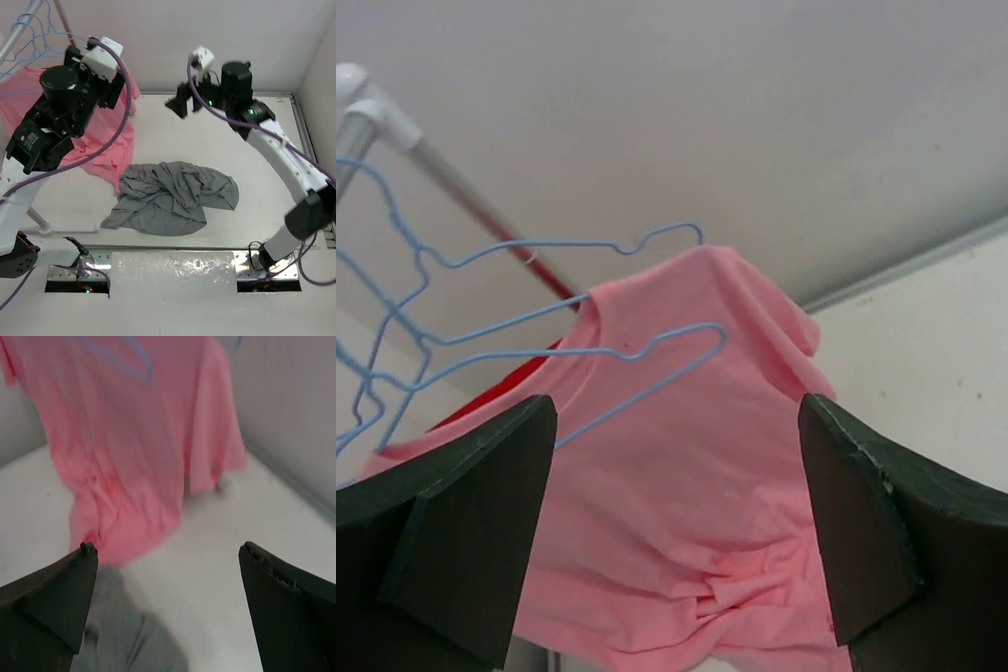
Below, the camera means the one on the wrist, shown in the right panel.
Is the gap between the fingertips and the pink t-shirt at 678,492 smaller than 320 millimetres? Return a boolean.
False
